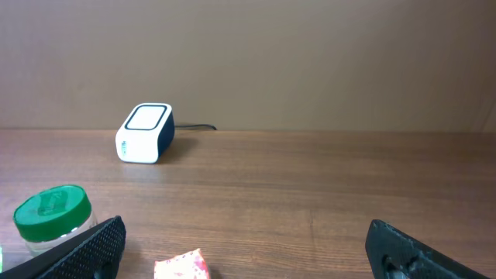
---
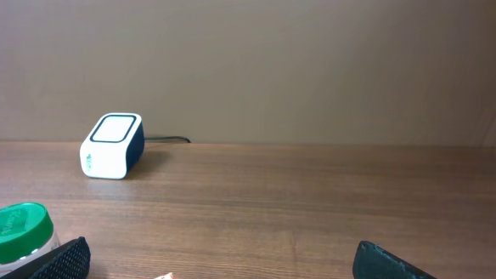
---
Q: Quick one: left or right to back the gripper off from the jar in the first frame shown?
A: right
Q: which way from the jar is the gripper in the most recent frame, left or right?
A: right
